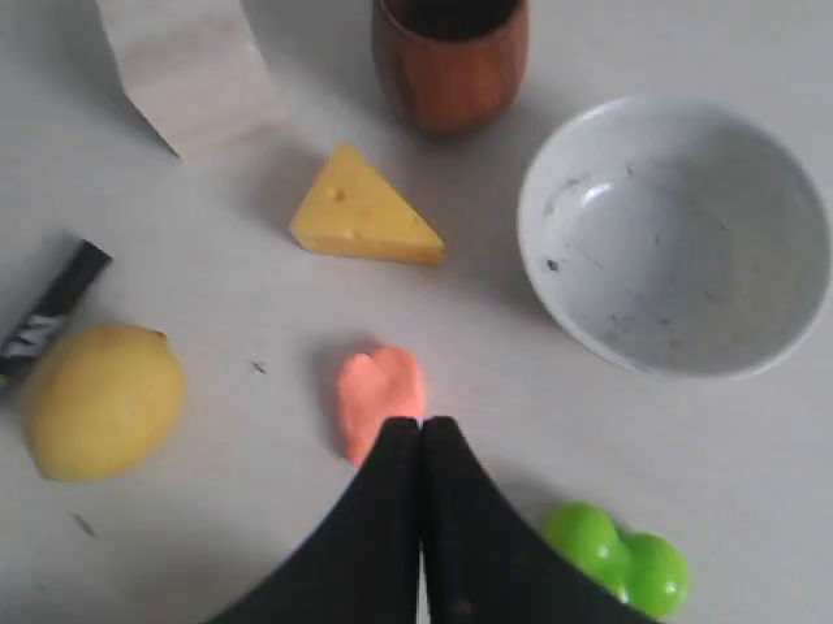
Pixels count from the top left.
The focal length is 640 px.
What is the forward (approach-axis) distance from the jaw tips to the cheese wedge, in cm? 19.7 cm
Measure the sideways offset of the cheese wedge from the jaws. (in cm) 2.9 cm left
